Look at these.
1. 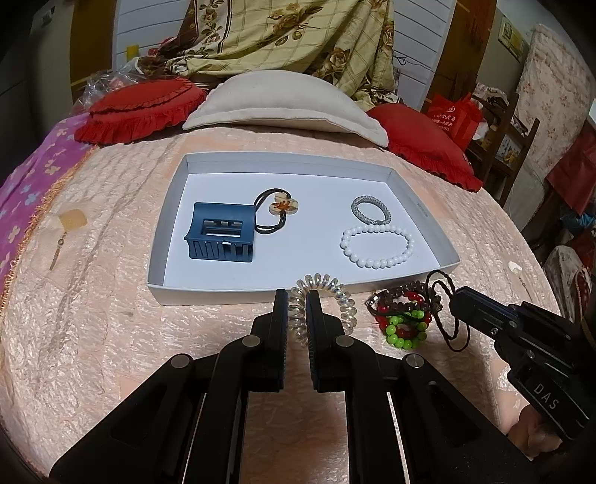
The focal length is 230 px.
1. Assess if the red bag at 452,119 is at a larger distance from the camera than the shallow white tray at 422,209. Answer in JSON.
{"result": true}
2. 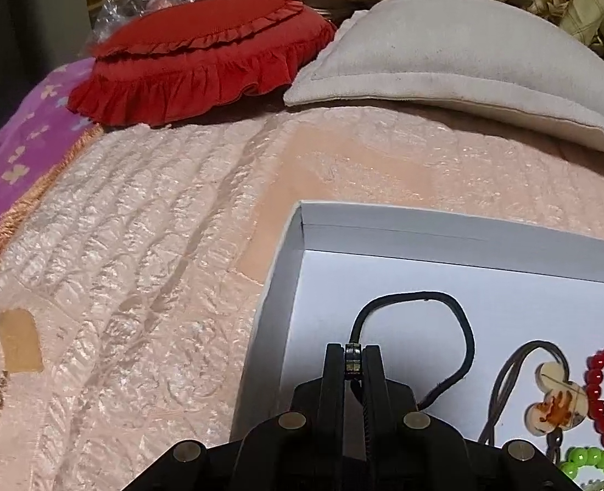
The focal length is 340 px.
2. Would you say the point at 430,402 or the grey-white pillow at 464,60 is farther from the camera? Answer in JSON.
{"result": "grey-white pillow at 464,60"}
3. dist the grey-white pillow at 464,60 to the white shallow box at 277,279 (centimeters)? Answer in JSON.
{"result_cm": 24.6}
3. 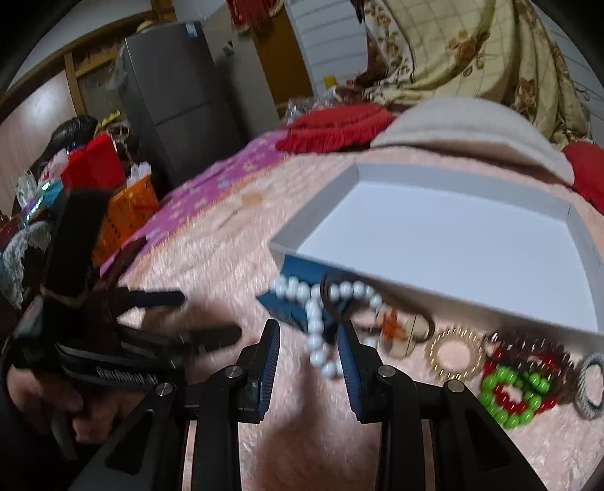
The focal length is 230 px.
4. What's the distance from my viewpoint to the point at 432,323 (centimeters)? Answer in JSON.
{"result_cm": 13.8}
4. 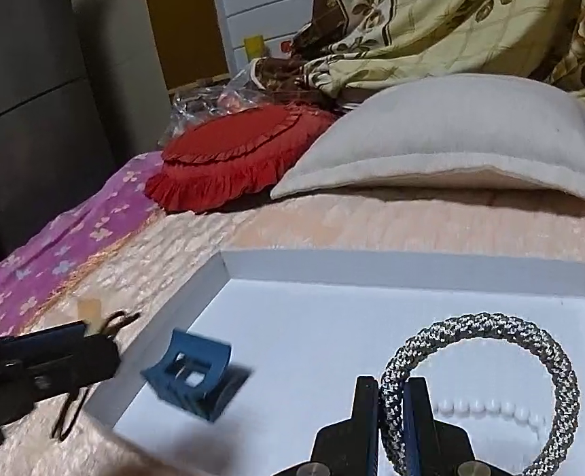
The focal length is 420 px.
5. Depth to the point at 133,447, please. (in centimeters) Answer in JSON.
{"result_cm": 24.5}
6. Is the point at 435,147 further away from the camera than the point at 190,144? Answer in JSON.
{"result": false}
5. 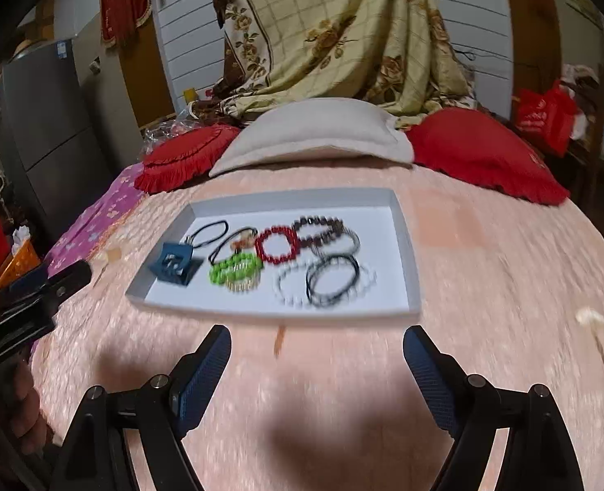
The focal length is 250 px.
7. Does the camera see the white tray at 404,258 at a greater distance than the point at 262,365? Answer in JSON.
{"result": true}
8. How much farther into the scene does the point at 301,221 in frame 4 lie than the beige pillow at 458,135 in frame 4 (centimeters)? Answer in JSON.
{"result_cm": 6.6}
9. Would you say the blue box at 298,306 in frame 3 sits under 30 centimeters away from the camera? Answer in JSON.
{"result": true}
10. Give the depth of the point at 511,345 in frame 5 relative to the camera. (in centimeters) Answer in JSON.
{"result_cm": 16.6}
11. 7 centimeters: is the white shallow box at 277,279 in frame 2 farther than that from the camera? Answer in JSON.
{"result": true}
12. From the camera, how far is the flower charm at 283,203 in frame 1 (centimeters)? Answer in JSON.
{"result_cm": 27.4}
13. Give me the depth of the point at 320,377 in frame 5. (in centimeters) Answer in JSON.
{"result_cm": 19.2}
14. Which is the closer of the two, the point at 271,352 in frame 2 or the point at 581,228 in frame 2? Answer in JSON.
{"result": "point at 271,352 in frame 2"}
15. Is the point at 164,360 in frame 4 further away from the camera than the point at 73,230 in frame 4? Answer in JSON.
{"result": false}
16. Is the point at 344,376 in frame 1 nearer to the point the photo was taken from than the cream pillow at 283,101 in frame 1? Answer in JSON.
{"result": true}
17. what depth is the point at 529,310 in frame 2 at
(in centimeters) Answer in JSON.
{"result_cm": 14.8}
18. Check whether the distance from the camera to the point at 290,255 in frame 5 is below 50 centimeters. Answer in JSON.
{"result": true}
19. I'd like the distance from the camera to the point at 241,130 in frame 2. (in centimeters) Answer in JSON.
{"result_cm": 27.2}
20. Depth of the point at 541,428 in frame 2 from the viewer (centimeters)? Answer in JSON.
{"result_cm": 10.2}
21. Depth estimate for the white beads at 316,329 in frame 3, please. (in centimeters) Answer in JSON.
{"result_cm": 12.8}
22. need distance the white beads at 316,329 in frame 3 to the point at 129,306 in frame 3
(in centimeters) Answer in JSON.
{"result_cm": 16.1}
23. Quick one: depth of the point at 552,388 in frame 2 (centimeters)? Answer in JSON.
{"result_cm": 11.2}
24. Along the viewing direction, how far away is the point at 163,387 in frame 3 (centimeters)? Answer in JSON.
{"result_cm": 6.3}
